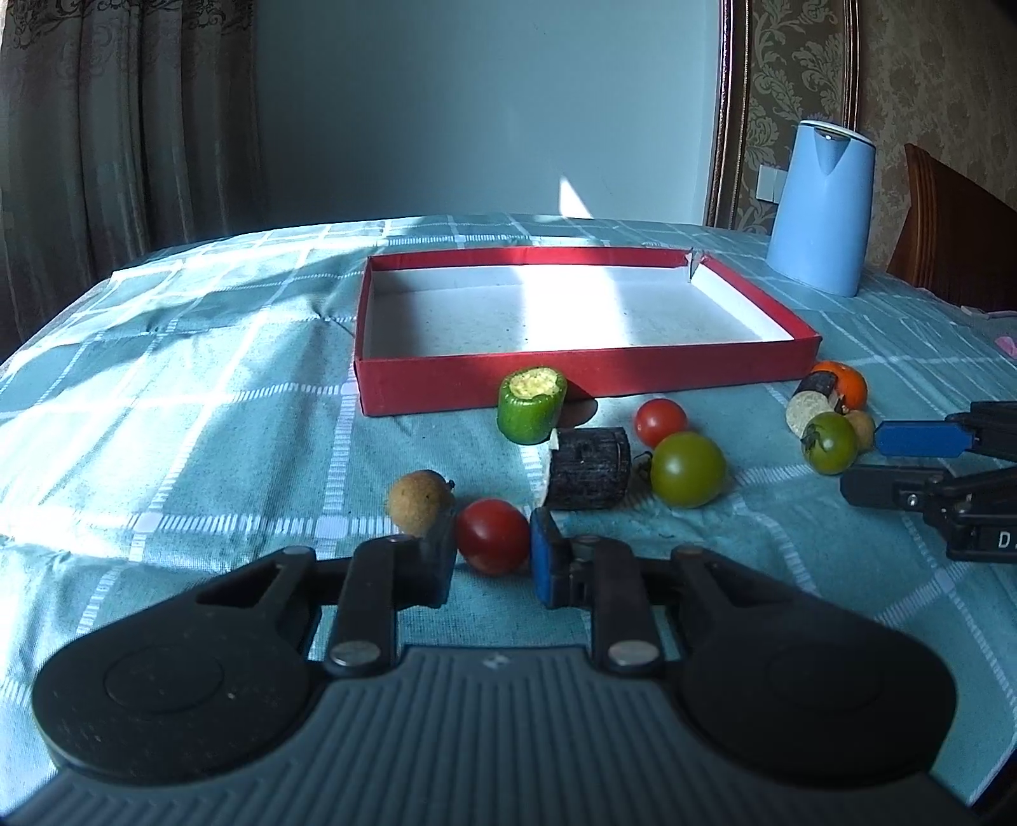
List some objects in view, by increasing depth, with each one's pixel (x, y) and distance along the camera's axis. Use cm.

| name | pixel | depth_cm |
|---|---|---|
| brown round fruit | [414, 502] | 17.1 |
| black cylindrical chunk | [590, 468] | 18.1 |
| green tomato | [688, 469] | 18.5 |
| green tomato | [829, 441] | 20.7 |
| brown round fruit | [863, 424] | 21.8 |
| green zucchini piece | [531, 400] | 22.2 |
| orange fruit | [851, 385] | 24.3 |
| red cardboard box | [442, 330] | 33.4 |
| blue electric kettle | [820, 234] | 49.5 |

